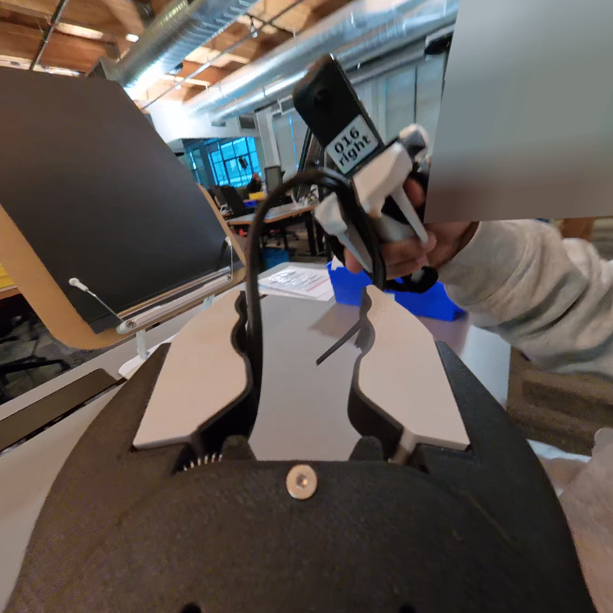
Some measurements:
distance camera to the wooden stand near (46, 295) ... 0.345m
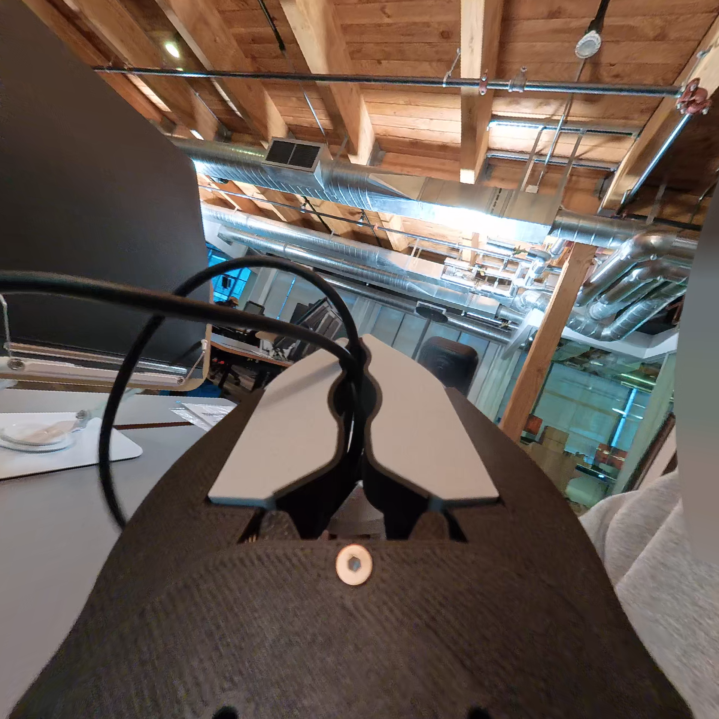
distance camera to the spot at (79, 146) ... 0.395m
